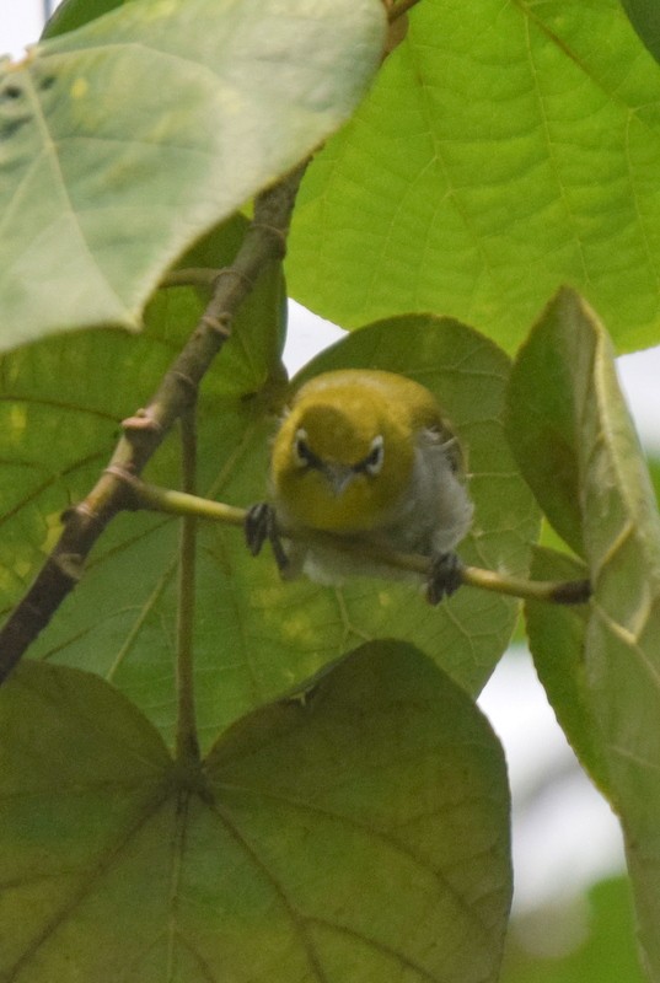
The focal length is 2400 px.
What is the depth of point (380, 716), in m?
0.492
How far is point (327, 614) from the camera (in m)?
0.582
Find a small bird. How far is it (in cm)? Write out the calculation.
Position in the image: (364, 482)
Endpoints: (354, 369), (374, 575)
Span in pixels = √((374 - 354)² + (575 - 369)²) = 207 px
True span ≈ 5.5 cm
Depth = focal length · true span / span in pixels = 2400 · 5.5 / 207 = 63.8 cm
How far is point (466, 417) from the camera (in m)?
0.597
